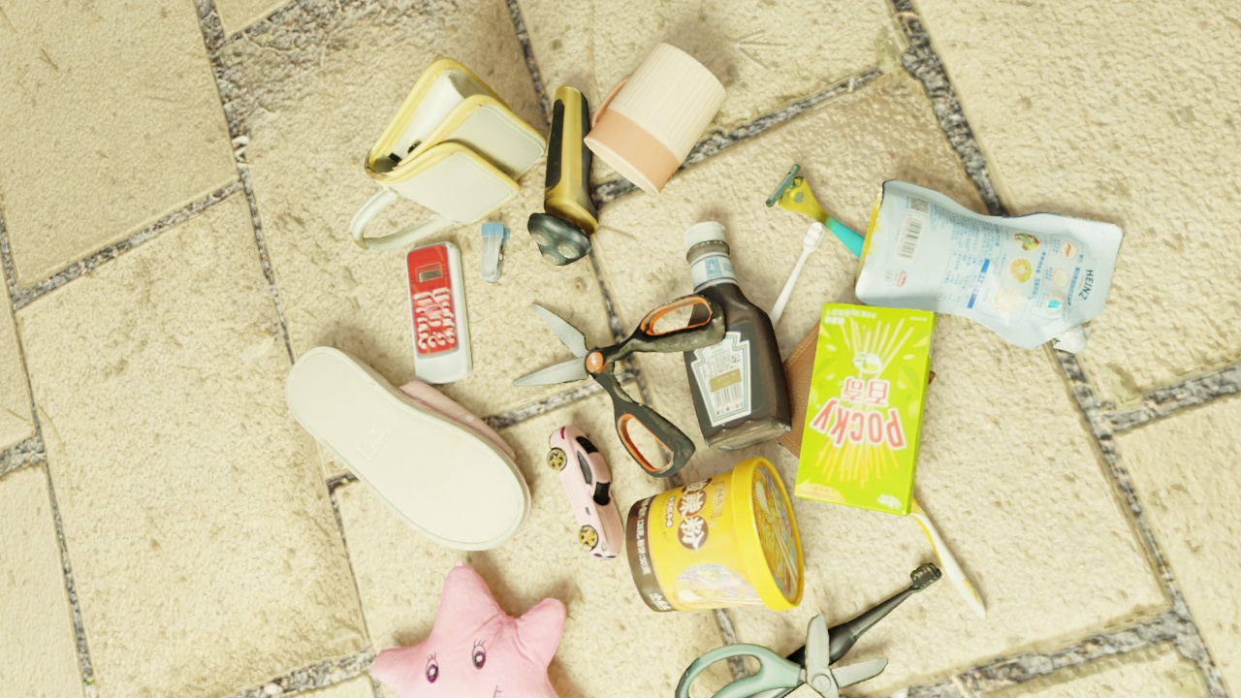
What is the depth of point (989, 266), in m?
0.684
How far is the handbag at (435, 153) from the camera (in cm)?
78.9
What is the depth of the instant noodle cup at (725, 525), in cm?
71.3
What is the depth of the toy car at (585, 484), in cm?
77.4
